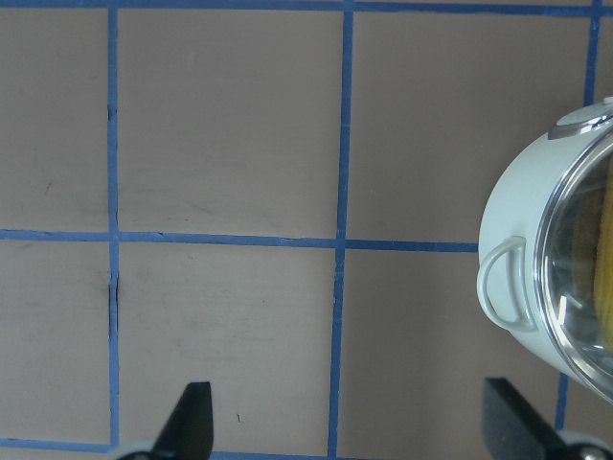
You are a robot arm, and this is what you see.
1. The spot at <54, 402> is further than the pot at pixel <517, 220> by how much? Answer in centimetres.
13.2 cm
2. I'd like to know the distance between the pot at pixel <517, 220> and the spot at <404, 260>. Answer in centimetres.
13.1 cm
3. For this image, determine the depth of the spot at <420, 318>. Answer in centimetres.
46.2 cm
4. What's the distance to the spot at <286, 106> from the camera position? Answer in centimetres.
45.0 cm
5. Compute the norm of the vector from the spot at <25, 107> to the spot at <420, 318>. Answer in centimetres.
46.6 cm
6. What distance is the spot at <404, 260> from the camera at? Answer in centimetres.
45.8 cm
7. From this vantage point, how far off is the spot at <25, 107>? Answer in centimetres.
46.0 cm
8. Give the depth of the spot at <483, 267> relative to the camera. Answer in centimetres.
34.0 cm
